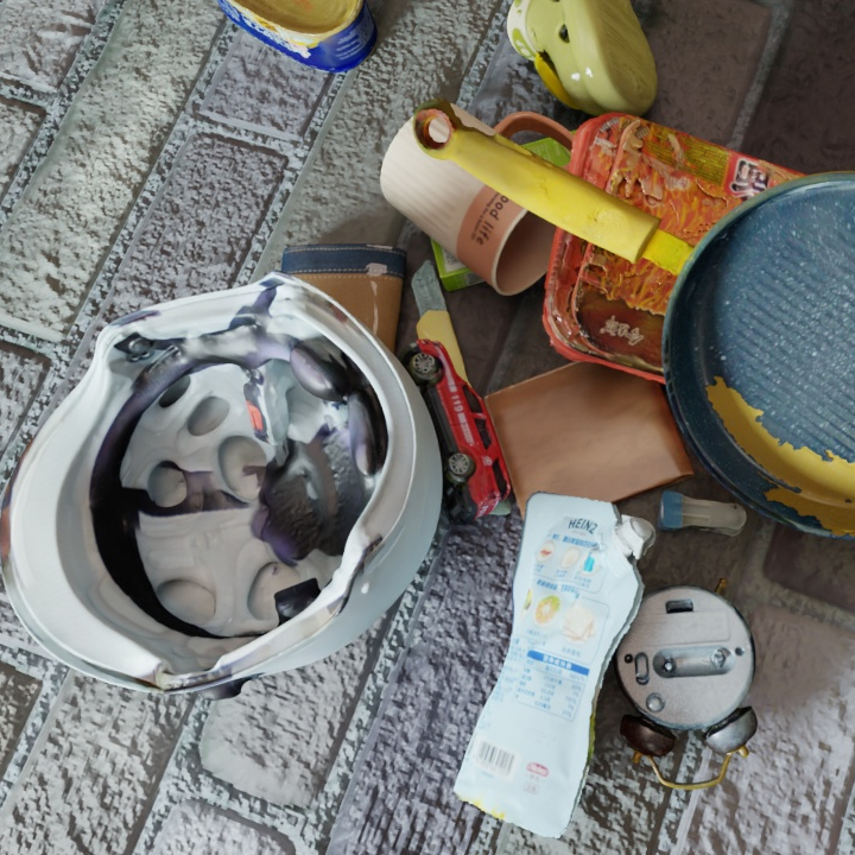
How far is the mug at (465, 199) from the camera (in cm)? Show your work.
Opposite edges: (390, 142), (570, 142)
Actual size: about 11.7 cm
Size in pixels = 570 - 390 = 180 px
Focal length: about 1090 px
Distance from the camera = focal length * actual size / size in pixels = 1090 * 11.7 / 180 = 70.8 cm
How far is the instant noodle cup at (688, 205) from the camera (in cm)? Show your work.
Opposite edges: (696, 136), (614, 369)
Actual size: about 15.6 cm
Size in pixels = sqrt((696 - 614)^2 + (369 - 136)^2) = 247 px
Distance from the camera = focal length * actual size / size in pixels = 1090 * 15.6 / 247 = 68.8 cm
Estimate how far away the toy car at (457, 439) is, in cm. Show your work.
Opposite edges: (431, 340), (483, 517)
Actual size: about 11.7 cm
Size in pixels = sqrt((483 - 431)^2 + (517 - 340)^2) = 184 px
Distance from the camera = focal length * actual size / size in pixels = 1090 * 11.7 / 184 = 69.3 cm
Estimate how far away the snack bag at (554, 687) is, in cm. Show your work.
Opposite edges: (600, 500), (514, 826)
Actual size: about 19.8 cm
Size in pixels = sqrt((600 - 514)^2 + (826 - 500)^2) = 337 px
Distance from the camera = focal length * actual size / size in pixels = 1090 * 19.8 / 337 = 64.0 cm
